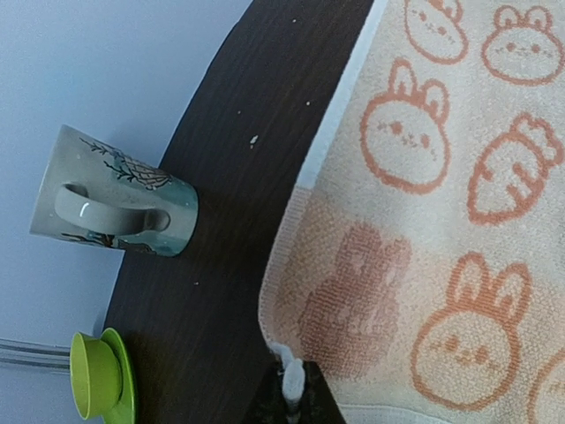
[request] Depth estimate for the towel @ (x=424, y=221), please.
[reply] 132 mm
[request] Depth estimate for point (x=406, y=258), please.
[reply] 134 mm
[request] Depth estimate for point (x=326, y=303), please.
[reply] 142 mm
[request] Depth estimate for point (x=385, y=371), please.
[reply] 128 mm
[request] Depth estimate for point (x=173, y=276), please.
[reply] 263 mm
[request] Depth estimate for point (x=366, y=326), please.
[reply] 136 mm
